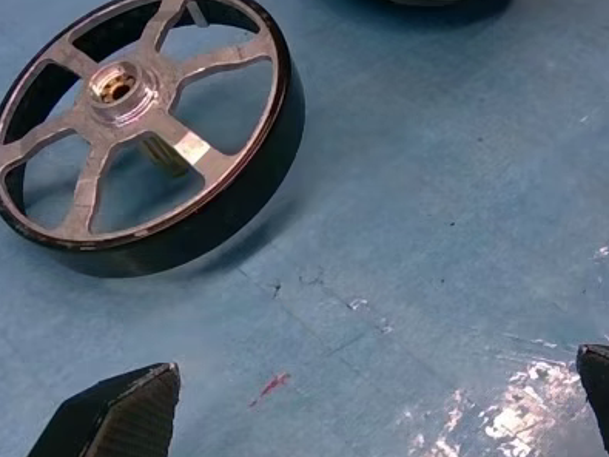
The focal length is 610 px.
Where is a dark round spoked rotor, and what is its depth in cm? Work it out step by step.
Location: (127, 99)
Edges: (37, 243), (266, 14)
Size in pixels = √((266 − 37)² + (243 − 14)²) = 324 px
Actual size ≈ 7.6 cm
Depth = focal length × actual size / size in pixels = 610 × 7.6 / 324 = 14.3 cm
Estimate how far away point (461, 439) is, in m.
0.119
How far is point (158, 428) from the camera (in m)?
0.096
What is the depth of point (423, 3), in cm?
20.0
